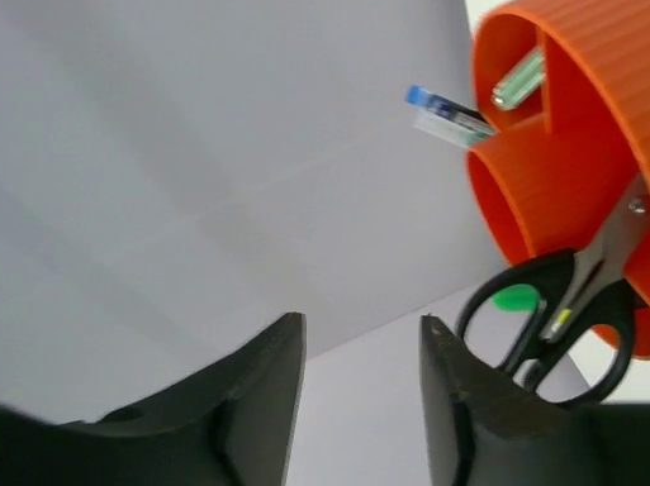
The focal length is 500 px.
From the jaws, how far left or right is the scissors?
Options: 7.8 centimeters right | 7.8 centimeters left
-> 7.8 centimeters right
From the tips of the fingers, how far forward along the approach axis is the scissors?
Options: 8.5 centimeters | 2.4 centimeters | 4.6 centimeters | 1.3 centimeters
-> 2.4 centimeters
